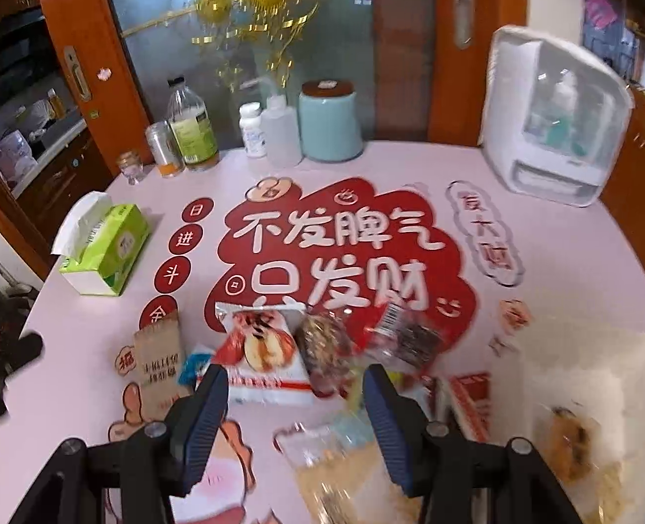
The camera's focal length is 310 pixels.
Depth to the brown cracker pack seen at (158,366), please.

27.2 centimeters

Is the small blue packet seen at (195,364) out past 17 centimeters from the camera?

yes

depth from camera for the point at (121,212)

37.3 centimeters

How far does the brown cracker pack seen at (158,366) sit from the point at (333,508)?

22.4 centimeters

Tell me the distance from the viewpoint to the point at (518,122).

37.1 centimeters

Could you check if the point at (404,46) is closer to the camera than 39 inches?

yes

